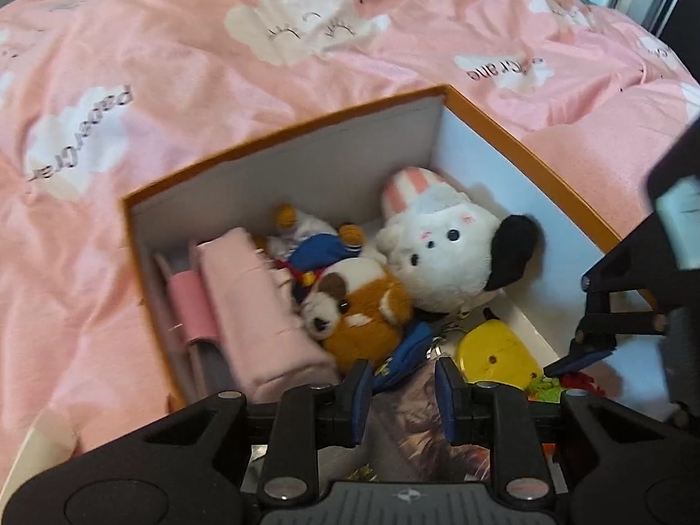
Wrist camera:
Pushing the orange-rimmed box seen at (517, 144) from its right side in the image, would it travel toward the middle or the edge of the photo? The middle
In a frame centered on the blue pouch with image x pointing right, is the x coordinate of the black ear negative or positive? Positive
Suppose the left side of the image were blacked out. Would the black ear be hidden? No
